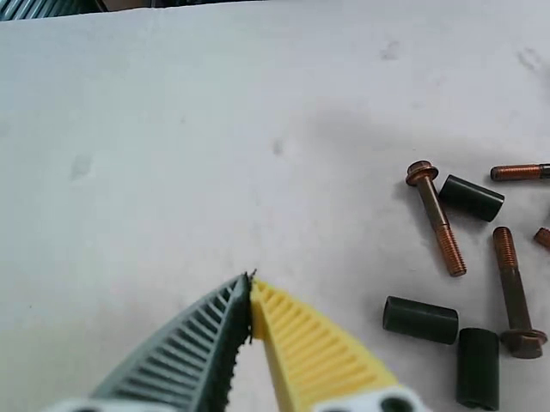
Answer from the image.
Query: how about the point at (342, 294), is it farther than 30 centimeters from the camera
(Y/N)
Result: N
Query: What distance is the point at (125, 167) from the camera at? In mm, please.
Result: 280 millimeters
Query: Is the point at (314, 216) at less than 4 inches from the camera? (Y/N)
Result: N
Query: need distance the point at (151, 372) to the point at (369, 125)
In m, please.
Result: 0.246 meters
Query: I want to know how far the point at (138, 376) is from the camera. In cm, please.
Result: 8.3 centimeters
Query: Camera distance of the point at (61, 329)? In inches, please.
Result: 8.6 inches
